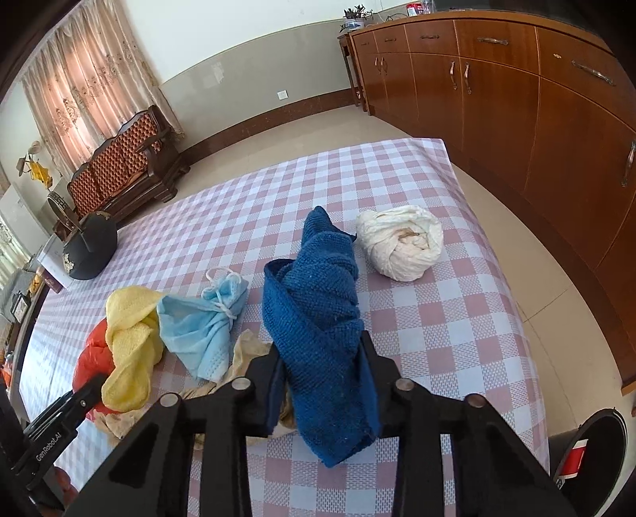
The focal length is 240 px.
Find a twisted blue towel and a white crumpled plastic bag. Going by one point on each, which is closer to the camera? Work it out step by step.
Twisted blue towel: pixel (318, 310), depth: about 10.3 cm
White crumpled plastic bag: pixel (401, 243), depth: about 13.7 cm
Comparison: 10.3 < 13.7
Answer: twisted blue towel
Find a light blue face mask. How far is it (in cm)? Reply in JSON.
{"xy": [202, 323], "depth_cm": 13.7}
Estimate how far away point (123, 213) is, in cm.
161.2
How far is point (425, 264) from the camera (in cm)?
13.3
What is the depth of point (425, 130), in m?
1.082
